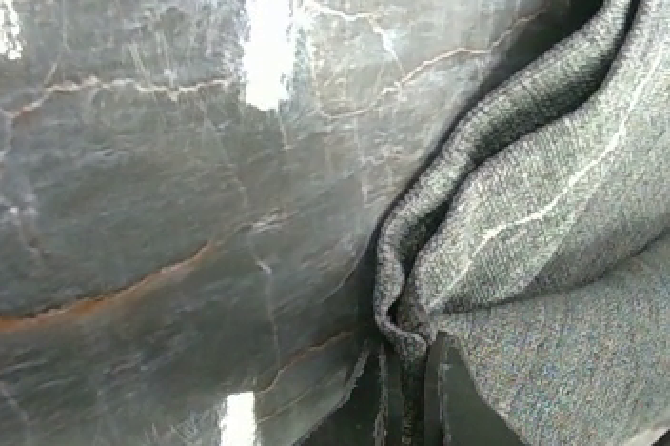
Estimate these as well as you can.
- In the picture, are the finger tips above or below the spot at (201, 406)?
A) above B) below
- A
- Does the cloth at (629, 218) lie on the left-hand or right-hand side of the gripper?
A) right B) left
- A
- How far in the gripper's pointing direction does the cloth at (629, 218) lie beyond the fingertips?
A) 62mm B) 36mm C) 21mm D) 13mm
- A
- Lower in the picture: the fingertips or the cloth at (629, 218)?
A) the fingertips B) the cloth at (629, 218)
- A
